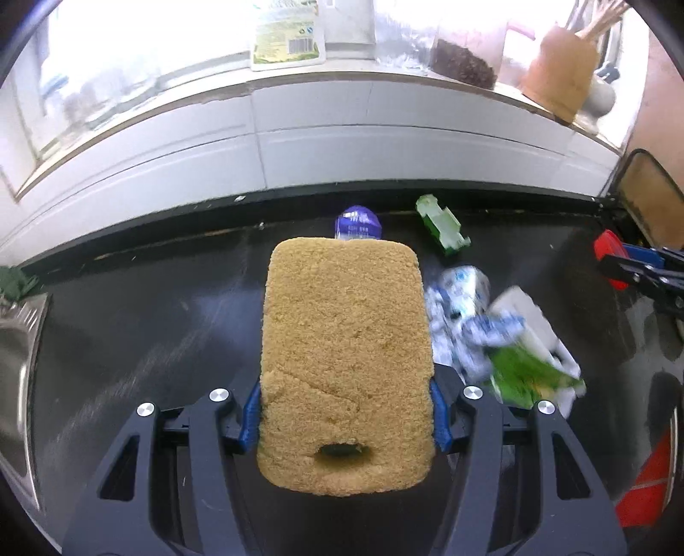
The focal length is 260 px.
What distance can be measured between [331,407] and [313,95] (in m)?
0.25

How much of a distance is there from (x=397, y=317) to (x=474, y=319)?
5.00 inches

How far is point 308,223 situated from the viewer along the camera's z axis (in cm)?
31.3

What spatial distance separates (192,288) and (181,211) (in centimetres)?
9.8

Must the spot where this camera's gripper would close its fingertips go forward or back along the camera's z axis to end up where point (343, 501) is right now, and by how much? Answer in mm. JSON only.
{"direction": "forward", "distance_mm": 20}

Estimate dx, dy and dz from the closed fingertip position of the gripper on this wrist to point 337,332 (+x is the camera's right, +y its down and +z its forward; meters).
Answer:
(-0.002, -0.015, -0.038)

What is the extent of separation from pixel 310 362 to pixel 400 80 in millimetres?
257

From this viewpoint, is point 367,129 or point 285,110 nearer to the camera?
point 285,110

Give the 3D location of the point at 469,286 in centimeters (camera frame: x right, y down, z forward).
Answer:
(12.6, 0.8, 24.0)

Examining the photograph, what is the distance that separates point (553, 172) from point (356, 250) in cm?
42.6

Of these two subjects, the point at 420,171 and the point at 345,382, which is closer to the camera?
the point at 345,382

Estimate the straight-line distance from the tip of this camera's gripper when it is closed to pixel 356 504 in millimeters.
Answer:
144

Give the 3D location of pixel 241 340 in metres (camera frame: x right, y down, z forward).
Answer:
(-0.095, 0.058, 0.227)

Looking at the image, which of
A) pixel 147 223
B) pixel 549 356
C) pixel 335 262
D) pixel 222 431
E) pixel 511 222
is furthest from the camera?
pixel 511 222

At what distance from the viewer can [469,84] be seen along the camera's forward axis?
0.664ft

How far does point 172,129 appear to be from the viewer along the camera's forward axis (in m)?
0.19

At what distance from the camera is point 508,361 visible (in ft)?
0.59

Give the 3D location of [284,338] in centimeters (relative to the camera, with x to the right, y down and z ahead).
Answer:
(-2.1, 2.1, 9.0)

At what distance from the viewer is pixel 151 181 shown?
0.764ft

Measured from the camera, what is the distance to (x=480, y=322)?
7.27 inches

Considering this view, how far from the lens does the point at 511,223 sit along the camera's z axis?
1.092 feet

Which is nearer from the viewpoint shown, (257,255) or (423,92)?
(423,92)

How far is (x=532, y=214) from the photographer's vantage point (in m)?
0.35

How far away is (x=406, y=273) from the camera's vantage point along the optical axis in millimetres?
108

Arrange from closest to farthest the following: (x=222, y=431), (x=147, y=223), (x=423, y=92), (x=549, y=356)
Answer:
(x=222, y=431) → (x=549, y=356) → (x=423, y=92) → (x=147, y=223)

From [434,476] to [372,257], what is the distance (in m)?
0.19

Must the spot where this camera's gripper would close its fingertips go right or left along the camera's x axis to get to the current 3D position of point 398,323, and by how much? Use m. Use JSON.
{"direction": "right", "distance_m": 0.021}
